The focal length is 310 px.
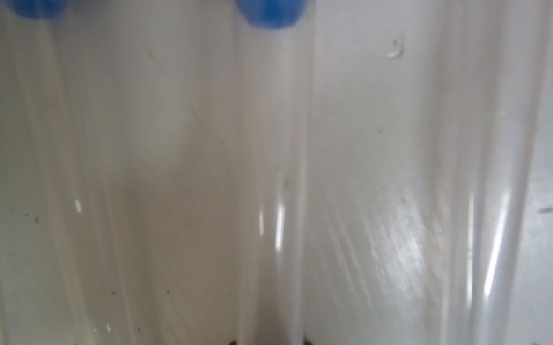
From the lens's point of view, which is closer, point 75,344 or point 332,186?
point 332,186

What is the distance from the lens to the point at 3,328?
0.103m

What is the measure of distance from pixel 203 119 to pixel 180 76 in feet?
0.037

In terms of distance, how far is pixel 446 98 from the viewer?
74mm

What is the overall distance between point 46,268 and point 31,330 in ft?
0.082

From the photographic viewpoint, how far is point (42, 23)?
3.07 inches

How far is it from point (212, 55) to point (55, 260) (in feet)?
0.250

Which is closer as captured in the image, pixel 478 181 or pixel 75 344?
pixel 478 181

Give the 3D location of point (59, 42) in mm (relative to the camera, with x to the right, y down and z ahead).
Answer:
(-55, -31, 79)

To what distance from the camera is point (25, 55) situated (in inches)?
3.16

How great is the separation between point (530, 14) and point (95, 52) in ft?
0.329

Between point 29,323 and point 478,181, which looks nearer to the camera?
point 478,181

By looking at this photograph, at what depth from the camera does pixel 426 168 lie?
0.078 metres

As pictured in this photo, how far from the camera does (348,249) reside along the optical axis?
8.6 centimetres

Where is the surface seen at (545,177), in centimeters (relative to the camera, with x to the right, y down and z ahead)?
(6.4, 0.1, 7.6)

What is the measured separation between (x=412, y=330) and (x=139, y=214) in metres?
0.085

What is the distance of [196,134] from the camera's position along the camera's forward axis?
0.268ft

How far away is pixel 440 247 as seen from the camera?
3.27 inches

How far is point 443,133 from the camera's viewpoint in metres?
0.076

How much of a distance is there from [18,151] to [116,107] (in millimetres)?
33

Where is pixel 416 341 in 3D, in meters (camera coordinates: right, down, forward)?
(0.041, 0.046, 0.091)
